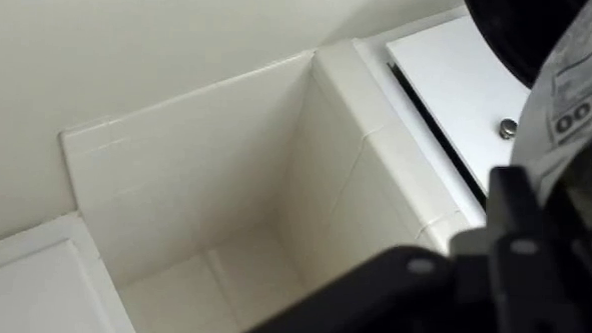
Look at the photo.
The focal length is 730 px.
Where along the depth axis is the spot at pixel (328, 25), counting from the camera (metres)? 0.987 metres
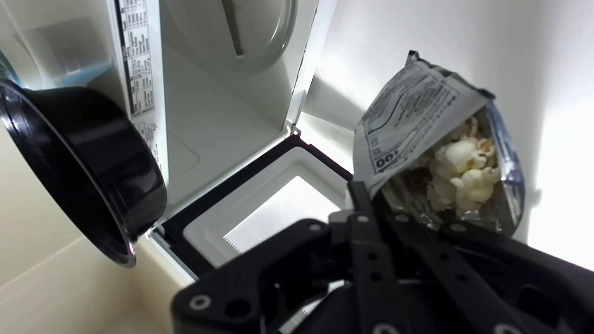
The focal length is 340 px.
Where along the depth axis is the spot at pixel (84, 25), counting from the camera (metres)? 0.243 metres
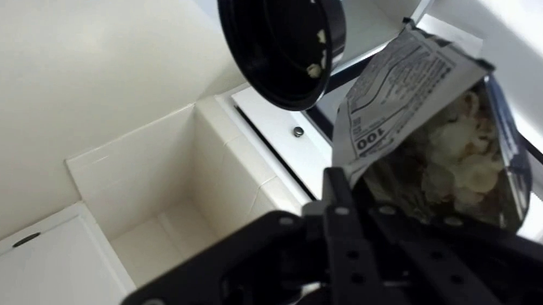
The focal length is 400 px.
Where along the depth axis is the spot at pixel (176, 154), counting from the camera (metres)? 1.216 metres
